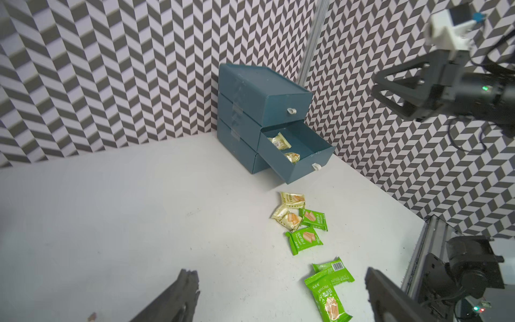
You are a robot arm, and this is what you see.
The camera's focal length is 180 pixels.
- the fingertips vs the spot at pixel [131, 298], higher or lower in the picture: higher
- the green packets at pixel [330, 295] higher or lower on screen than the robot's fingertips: lower
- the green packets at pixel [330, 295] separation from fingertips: 31.7 centimetres
